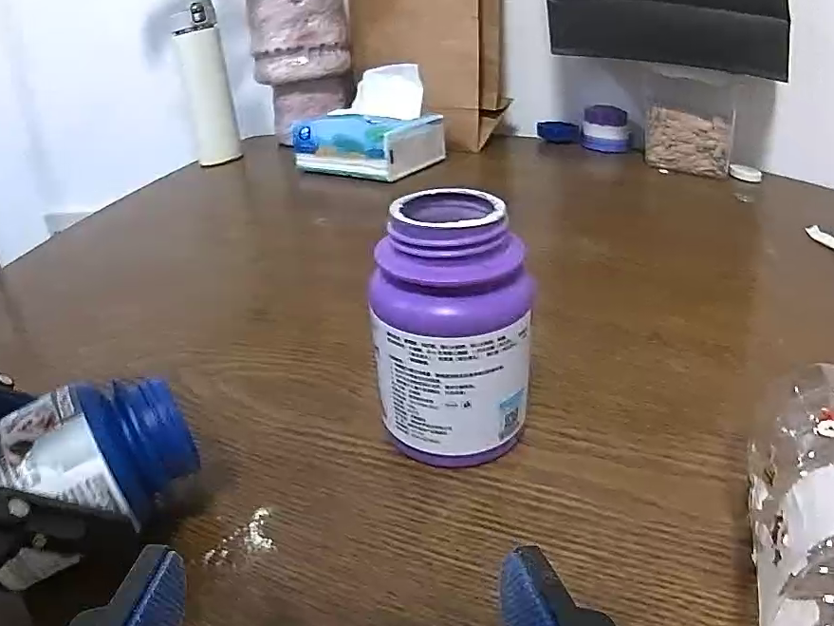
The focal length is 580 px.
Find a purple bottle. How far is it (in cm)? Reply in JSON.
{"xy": [449, 292], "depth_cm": 19.0}
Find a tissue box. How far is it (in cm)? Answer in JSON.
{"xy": [360, 146], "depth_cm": 53.3}
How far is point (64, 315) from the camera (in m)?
0.41
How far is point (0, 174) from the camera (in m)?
1.33
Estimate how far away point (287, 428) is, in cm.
26.9
